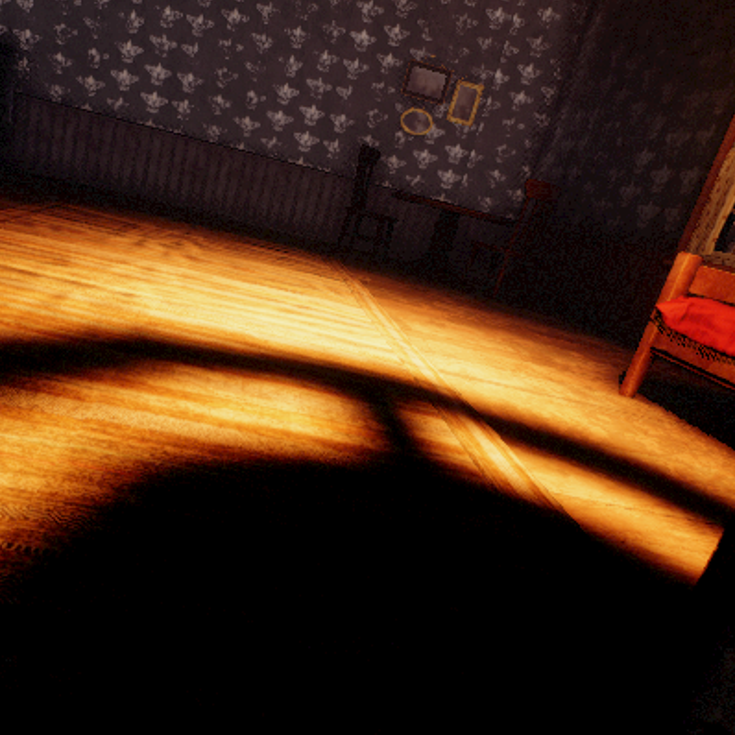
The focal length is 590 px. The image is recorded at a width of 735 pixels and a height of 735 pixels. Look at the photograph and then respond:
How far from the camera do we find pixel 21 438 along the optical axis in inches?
47.7

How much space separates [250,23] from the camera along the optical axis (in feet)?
23.3

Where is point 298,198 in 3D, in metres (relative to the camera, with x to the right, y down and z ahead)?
(-0.97, -2.29, 7.87)

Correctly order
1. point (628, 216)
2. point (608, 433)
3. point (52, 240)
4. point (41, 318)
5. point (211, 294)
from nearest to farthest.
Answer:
point (41, 318) → point (608, 433) → point (211, 294) → point (52, 240) → point (628, 216)

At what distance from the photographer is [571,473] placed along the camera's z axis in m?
2.10

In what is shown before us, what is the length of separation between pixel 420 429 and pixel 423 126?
685cm

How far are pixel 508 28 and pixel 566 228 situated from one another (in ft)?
9.06

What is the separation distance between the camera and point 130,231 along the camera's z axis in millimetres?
4158

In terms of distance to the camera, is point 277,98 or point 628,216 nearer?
point 628,216

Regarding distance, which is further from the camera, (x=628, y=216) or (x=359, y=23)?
(x=359, y=23)

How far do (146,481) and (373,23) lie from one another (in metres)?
7.71

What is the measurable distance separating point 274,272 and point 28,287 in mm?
2028

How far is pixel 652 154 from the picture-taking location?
6084 millimetres

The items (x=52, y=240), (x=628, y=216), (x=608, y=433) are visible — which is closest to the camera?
(x=608, y=433)

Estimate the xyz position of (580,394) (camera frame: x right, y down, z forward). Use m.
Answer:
(1.07, 0.13, 3.22)

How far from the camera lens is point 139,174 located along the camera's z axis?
7.38 metres

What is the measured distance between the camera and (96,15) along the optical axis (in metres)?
6.75

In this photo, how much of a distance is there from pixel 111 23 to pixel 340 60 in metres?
2.86

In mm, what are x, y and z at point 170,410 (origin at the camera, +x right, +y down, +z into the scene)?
(-541, 117, 1557)

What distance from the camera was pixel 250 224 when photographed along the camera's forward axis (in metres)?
7.41

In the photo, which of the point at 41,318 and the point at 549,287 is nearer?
the point at 41,318

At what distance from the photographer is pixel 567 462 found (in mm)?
2190

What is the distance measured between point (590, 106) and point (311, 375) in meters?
6.67
